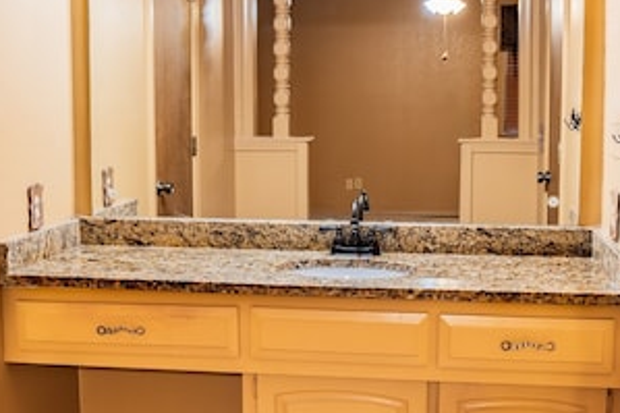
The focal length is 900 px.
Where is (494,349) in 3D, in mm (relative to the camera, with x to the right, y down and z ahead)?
(468, 363, 2272)

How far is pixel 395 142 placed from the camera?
2865 mm

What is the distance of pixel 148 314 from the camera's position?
2.40 meters

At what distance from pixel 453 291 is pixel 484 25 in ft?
3.17

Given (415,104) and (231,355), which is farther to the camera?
(415,104)

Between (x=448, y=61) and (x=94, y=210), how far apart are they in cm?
123

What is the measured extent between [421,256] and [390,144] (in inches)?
14.8

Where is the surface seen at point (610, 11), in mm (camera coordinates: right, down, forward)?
(830, -538, 2473)

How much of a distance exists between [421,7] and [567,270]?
94 centimetres

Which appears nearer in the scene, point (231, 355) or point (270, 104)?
point (231, 355)

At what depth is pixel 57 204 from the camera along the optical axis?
109 inches

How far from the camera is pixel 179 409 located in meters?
2.96

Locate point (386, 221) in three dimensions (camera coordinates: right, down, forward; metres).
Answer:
(0.24, 0.05, 2.85)

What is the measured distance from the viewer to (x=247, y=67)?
116 inches

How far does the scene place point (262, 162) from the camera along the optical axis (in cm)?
292

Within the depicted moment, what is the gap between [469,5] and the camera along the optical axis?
9.16ft

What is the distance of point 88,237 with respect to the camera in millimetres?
2898

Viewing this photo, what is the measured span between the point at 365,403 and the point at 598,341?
0.62 m

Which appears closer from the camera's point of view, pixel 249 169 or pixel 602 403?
pixel 602 403

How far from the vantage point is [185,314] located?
2.38 meters

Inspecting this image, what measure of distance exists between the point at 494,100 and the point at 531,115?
4.9 inches
